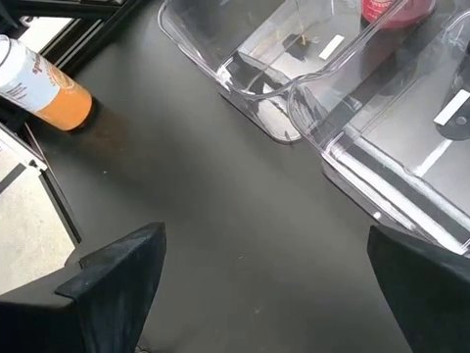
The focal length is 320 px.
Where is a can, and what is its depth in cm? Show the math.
Location: (14, 72)
Endpoints: (21, 106), (47, 60)
Apparent size = sqrt((47 - 21)^2 + (106 - 60)^2) = 53 px
Real size ≈ 6.2 cm
Distance from the camera = focal length * real size / apparent size = 320 * 6.2 / 53 = 37.4 cm
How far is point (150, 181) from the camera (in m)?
0.380
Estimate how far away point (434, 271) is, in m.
0.075
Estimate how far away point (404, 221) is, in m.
0.273
